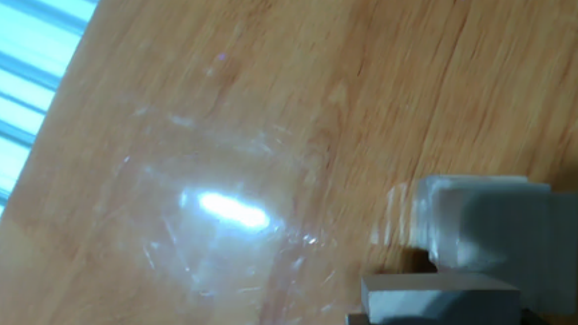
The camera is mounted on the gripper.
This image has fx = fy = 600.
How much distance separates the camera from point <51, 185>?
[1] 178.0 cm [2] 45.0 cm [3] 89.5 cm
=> 2
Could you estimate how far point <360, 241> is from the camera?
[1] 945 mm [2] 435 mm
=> 2
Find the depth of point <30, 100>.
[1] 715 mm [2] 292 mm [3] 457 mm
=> 3
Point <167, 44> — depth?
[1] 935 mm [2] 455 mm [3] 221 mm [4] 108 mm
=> 2
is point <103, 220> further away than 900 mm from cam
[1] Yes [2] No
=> 2
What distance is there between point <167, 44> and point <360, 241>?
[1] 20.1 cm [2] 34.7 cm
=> 1
